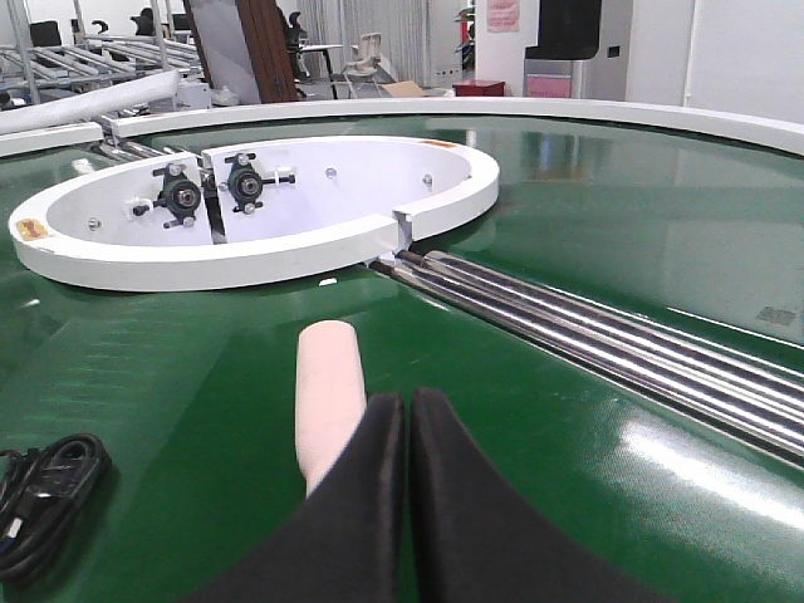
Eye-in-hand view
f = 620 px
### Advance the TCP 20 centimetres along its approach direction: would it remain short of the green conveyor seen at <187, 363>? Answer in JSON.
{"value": true}

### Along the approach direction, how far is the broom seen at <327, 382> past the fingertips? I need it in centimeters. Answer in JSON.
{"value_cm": 20.1}

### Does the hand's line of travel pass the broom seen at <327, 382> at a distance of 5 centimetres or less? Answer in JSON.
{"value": false}

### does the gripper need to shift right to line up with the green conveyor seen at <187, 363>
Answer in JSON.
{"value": false}

